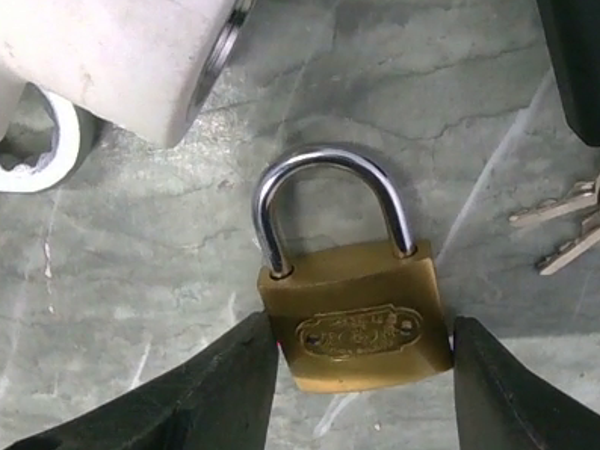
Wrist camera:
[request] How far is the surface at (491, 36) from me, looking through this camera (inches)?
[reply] Its depth is about 4.5 inches.
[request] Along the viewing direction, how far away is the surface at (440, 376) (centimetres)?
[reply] Somewhere near 15.7 centimetres.
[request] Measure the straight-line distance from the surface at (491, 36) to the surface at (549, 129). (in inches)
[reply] Straight line: 0.9 inches.
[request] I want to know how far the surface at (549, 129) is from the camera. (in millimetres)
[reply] 122 millimetres, roughly.
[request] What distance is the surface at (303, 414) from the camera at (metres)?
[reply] It's roughly 0.170 metres from the lens.
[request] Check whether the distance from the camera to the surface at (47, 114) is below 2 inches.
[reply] no
